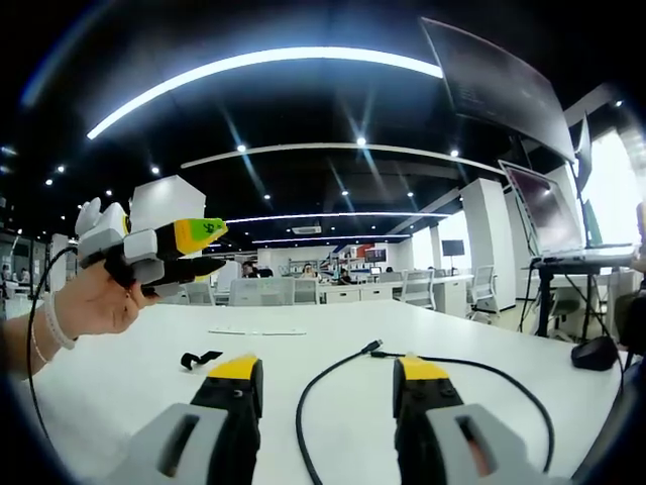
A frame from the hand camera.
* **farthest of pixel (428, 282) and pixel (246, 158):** pixel (246, 158)
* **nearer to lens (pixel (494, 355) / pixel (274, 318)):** pixel (494, 355)
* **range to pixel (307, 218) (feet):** 18
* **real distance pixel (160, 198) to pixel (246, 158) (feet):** 5
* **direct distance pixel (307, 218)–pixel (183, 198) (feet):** 11
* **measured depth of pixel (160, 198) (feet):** 8
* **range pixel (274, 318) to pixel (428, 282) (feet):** 7
